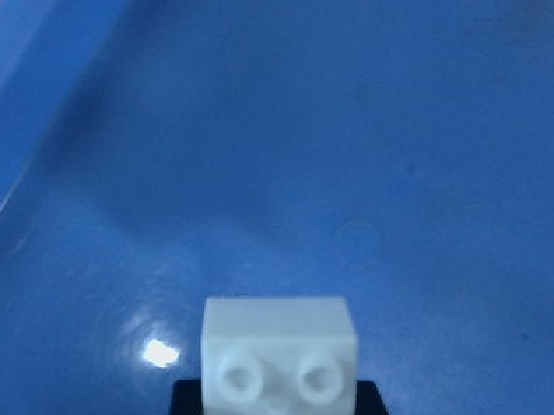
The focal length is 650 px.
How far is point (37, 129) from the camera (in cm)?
20.7
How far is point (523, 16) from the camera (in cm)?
21.4
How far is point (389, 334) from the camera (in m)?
0.225
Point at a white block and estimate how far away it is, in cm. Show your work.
Pixel: (277, 354)
Endpoints: (203, 384), (354, 384)
Size in the image = 354 − 203 = 151 px
Real size ≈ 3.3 cm
Distance from the camera = focal length × real size / size in the image = 650 × 3.3 / 151 = 14.2 cm
